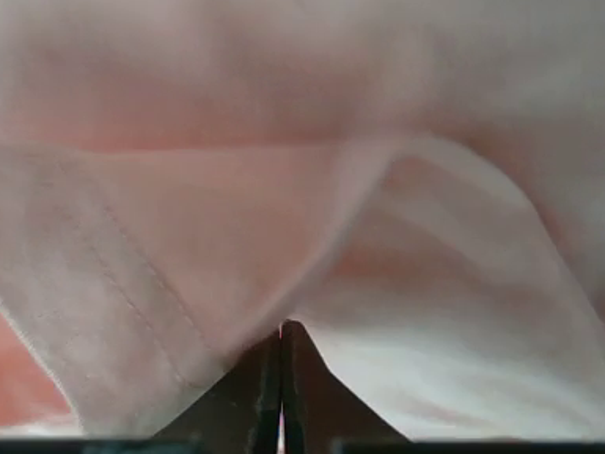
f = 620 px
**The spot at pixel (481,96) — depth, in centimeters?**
Approximately 13.3 centimeters

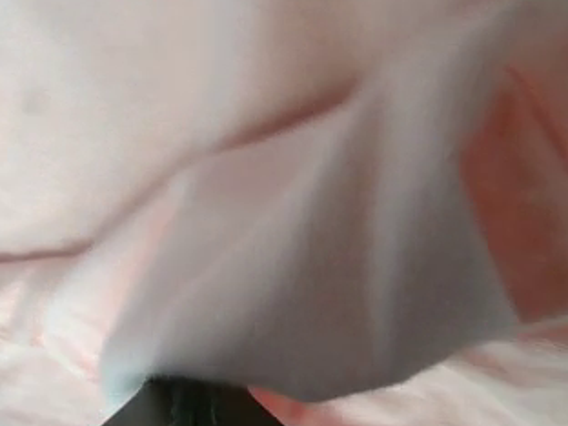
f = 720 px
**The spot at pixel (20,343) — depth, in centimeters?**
Approximately 25.5 centimeters

